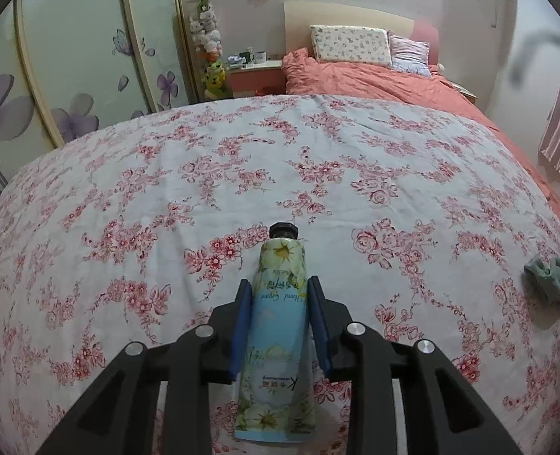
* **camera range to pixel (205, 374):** 6.0 cm
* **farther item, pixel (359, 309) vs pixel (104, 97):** pixel (104, 97)
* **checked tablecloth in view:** false
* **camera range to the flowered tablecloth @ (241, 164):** 20.3 cm
